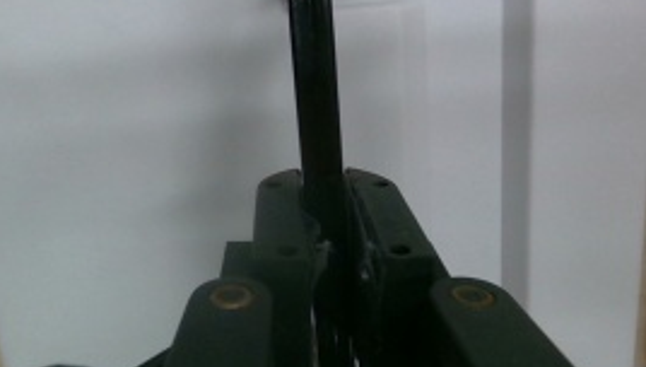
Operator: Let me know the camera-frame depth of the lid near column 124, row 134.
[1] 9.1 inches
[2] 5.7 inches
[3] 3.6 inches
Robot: [2]
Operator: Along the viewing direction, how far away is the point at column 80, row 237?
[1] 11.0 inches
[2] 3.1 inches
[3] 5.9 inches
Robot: [3]
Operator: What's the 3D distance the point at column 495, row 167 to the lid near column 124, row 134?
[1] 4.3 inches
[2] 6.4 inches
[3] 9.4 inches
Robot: [1]
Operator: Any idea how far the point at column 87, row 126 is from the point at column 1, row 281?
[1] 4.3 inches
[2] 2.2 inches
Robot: [2]
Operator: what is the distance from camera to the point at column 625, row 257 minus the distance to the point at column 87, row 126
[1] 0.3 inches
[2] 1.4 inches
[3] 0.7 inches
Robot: [2]
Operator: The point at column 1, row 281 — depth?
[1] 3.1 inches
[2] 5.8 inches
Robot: [2]
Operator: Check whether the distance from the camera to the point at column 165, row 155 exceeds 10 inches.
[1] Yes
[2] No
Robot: [2]
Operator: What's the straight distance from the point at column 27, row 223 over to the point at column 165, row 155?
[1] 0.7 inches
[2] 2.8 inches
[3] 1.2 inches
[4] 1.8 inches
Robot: [4]
